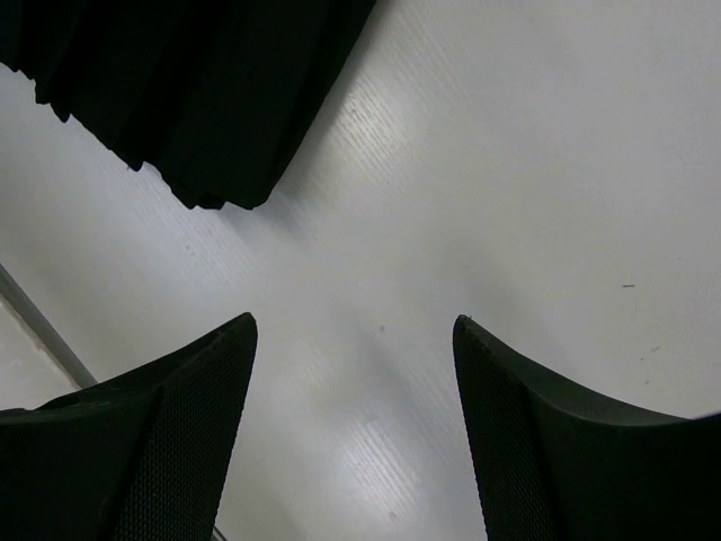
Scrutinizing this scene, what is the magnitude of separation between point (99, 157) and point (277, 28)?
154 mm

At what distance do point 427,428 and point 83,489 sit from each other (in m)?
0.270

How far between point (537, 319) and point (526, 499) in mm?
228

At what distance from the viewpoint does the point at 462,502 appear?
314mm

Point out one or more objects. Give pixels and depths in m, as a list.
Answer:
- skirt [193, 91]: 0.249 m

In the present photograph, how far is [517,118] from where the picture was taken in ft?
0.896

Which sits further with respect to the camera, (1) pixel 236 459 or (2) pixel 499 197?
(1) pixel 236 459

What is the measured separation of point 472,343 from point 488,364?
16 mm

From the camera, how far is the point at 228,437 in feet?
0.396

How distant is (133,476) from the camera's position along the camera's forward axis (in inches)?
2.87

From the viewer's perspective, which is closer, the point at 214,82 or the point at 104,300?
the point at 214,82

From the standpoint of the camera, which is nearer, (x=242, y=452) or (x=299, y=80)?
(x=299, y=80)

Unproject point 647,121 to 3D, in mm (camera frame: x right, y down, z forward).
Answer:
(170, -90, 268)

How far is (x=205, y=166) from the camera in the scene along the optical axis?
247mm

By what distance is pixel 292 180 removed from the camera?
28.8 centimetres

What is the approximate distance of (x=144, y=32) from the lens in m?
0.237

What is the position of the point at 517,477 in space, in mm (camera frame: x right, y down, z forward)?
(28, 40, 83)

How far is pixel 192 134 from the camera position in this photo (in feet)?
0.818
